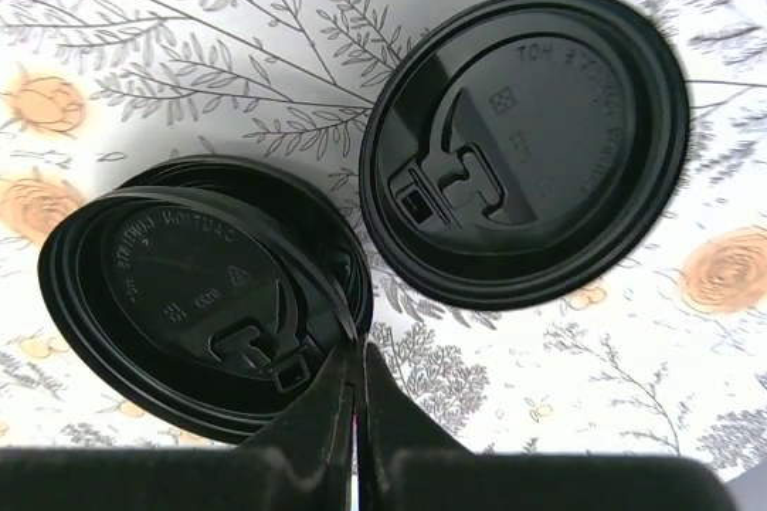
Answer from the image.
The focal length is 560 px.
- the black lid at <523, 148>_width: 3.6 inches
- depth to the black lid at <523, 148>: 6.4 inches
